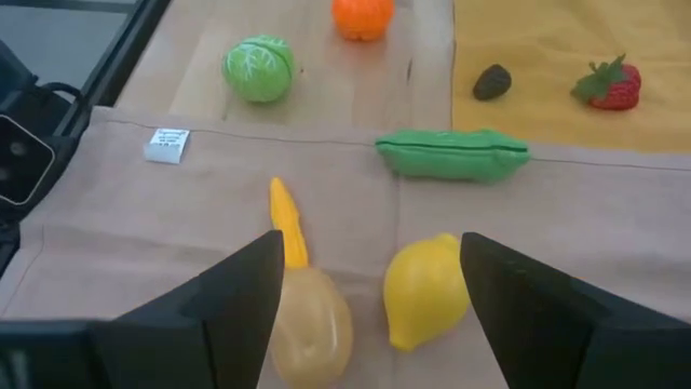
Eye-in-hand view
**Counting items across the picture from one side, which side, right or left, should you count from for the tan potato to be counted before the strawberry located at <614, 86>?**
left

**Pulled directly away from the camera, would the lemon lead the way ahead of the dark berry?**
no

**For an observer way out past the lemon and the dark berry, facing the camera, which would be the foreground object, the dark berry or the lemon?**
the dark berry

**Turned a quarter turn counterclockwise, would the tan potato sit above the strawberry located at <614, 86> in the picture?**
no

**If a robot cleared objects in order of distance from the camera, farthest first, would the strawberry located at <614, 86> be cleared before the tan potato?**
yes

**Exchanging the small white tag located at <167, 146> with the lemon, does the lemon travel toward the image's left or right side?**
left

